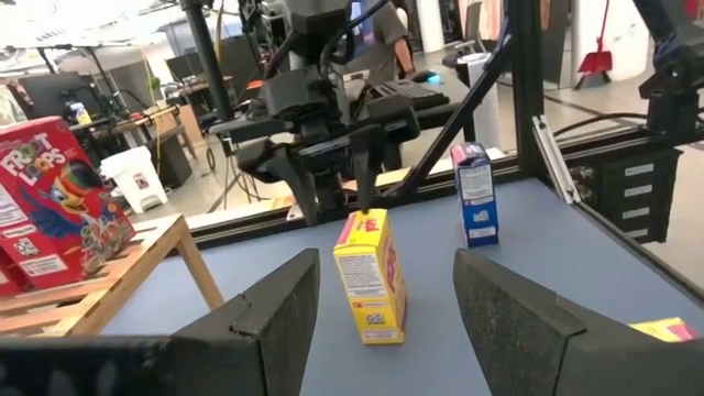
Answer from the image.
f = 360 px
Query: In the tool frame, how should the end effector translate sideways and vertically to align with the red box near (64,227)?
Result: 236 mm left; 57 mm down.
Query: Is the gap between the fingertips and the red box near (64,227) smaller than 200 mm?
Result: Nope.
